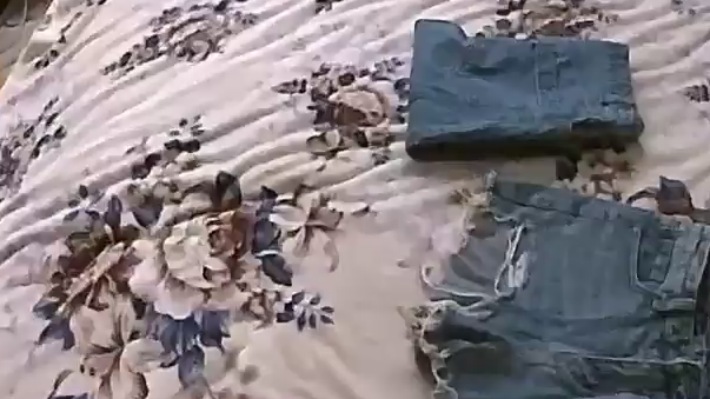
Query: How far does the dark teal garment located at x=483, y=97 extend at its longest? (Unit: inches) Format: JSON
Result: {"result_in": 12.1}
Query: Distance of the floral blanket located at x=183, y=240 from the lens? (Unit: inches) Format: JSON
Result: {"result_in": 35.1}
Query: need distance the floral blanket located at x=183, y=240 to the dark teal garment located at x=483, y=97
(Unit: inches) Format: JSON
Result: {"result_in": 17.3}
